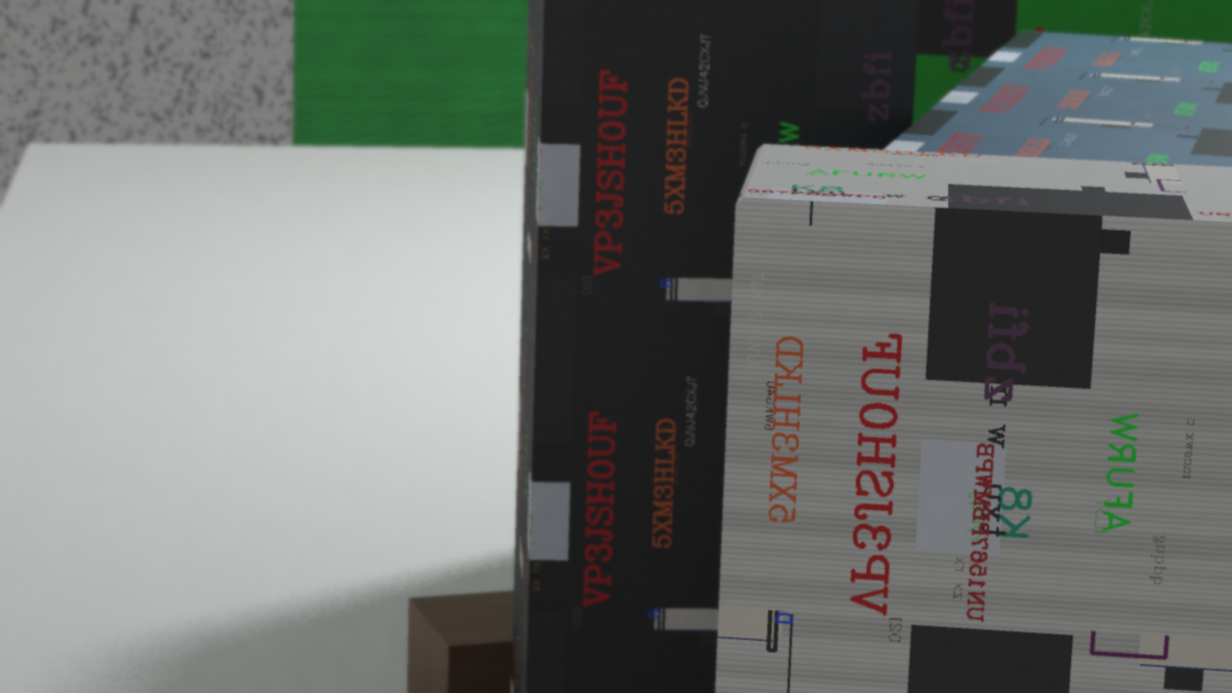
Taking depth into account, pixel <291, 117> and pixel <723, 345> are 354.9 cm apart.
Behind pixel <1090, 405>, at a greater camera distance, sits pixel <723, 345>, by 20.9 cm.
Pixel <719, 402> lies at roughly 54.5 cm from the camera.
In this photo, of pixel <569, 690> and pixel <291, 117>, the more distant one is pixel <291, 117>.
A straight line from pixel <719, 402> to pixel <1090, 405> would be 21.5 cm long.
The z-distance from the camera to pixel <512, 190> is 130.3 cm.
